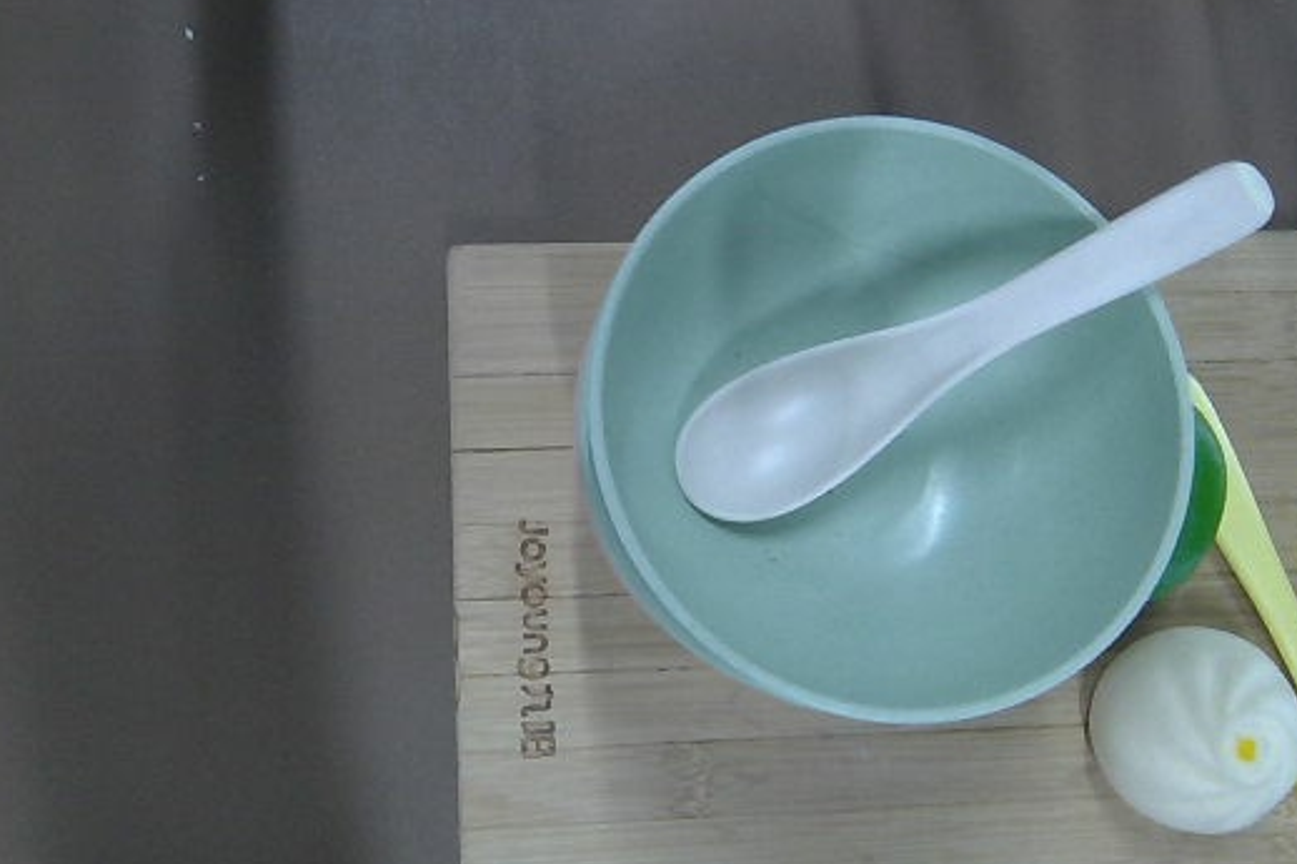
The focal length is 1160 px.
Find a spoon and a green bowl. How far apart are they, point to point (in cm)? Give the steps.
Spoon: pixel (809, 414), depth ≈ 29.1 cm
Green bowl: pixel (982, 562), depth ≈ 28.7 cm
Gap in the image plane ≈ 5.6 cm
Depth gap = 29.1 - 28.7 = 0.4 cm
Straight-line distance = √(gap in the image plane² + depth gap²) = √(5.6² + 0.4²) = 5.6 cm
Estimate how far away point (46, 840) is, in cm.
34.1
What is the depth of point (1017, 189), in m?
0.27
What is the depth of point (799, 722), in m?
0.35
